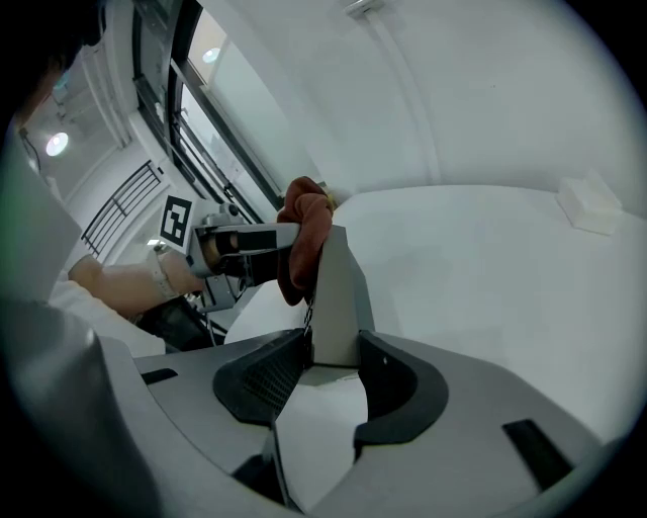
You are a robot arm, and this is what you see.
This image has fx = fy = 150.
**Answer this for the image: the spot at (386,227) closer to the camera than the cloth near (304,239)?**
Nope

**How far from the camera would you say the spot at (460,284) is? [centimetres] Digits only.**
16.1

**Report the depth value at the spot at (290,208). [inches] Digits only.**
6.7

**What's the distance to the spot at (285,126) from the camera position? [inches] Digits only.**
30.1

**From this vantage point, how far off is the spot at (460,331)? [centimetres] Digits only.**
12.8

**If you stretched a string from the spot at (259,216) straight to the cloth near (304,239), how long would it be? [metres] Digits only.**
1.958

